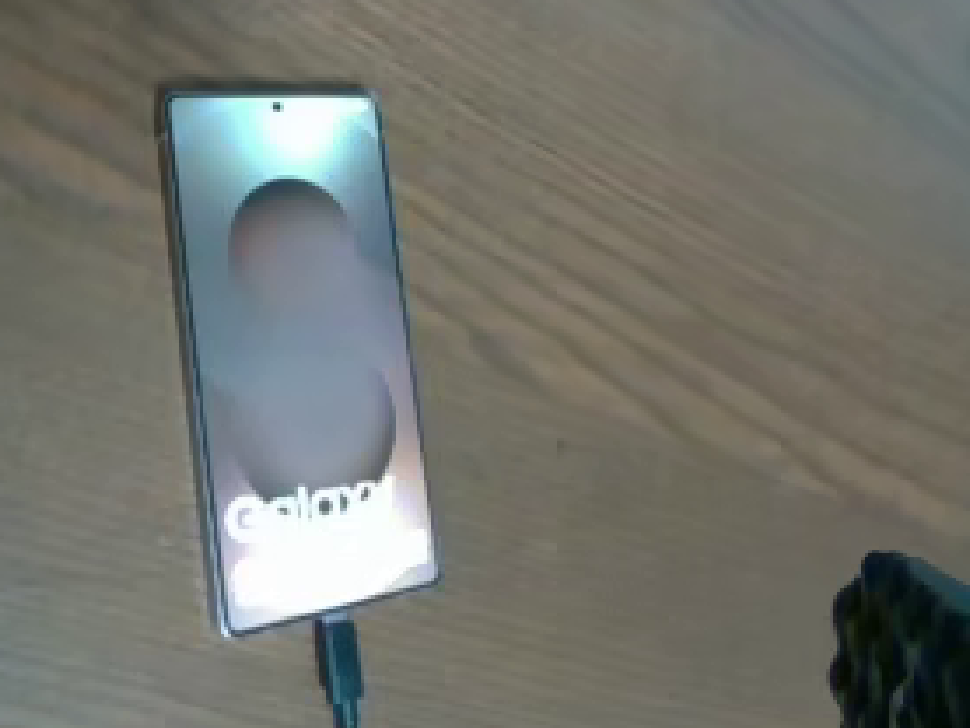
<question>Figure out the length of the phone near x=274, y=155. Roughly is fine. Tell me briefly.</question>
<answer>About 163 millimetres, I think.</answer>
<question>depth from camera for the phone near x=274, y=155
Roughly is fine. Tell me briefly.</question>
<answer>About 360 millimetres.</answer>
